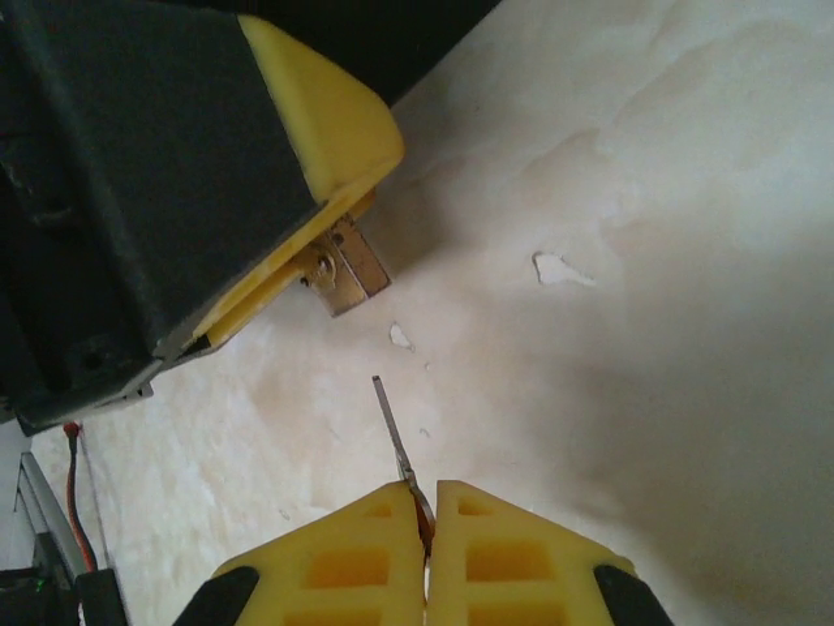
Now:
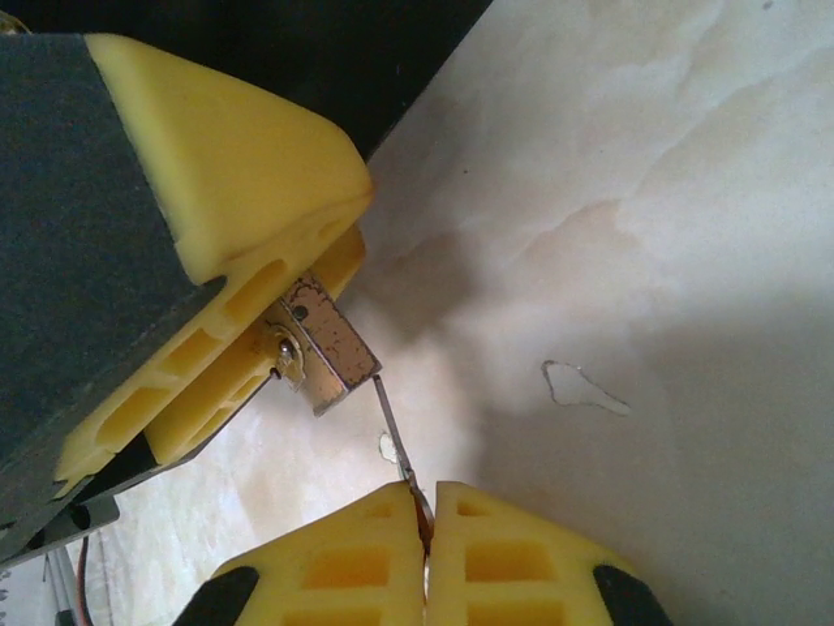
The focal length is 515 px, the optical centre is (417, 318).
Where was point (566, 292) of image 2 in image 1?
[554, 200]
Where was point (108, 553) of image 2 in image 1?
[97, 473]
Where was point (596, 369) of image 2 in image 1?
[573, 256]
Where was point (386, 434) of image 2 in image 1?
[396, 324]
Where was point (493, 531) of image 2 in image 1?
on the gripper
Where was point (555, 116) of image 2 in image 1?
[554, 64]
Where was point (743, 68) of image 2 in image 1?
[694, 33]
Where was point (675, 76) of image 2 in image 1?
[647, 36]
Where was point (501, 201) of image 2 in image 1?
[505, 131]
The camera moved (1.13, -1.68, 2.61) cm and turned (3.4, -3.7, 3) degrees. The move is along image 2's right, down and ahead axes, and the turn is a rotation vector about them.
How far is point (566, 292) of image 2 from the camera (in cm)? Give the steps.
In image 1: (554, 200)
Lens distortion: small
With the camera's turn undone = (554, 200) rotated by (-3.4, 3.7, -3) degrees = (583, 222)
Parallax in y = 222 − 292 = -70 px
Pixels from centre = 222 − 318 = -96 px
Depth = (focal length × move down − pixels from centre × move ahead) ÷ parallax = (515 × (-1.68) − (-96) × 2.61) ÷ (-70) = (-865.2 − (-250.56)) ÷ (-70) = -614.64 ÷ (-70) = 8.8 cm
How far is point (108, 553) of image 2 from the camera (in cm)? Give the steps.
In image 1: (97, 473)
Lens distortion: small
With the camera's turn undone = (97, 473) rotated by (-3.4, 3.7, -3) degrees = (145, 516)
Parallax in x = 145 − 108 = 37 px
Pixels from centre = 145 − 417 = -272 px
Depth = (focal length × move right − pixels from centre × move ahead) ÷ parallax = (515 × 1.13 − (-272) × 2.61) ÷ 37 = (581.95 − (-709.92)) ÷ 37 = 1291.87 ÷ 37 = 34.9 cm
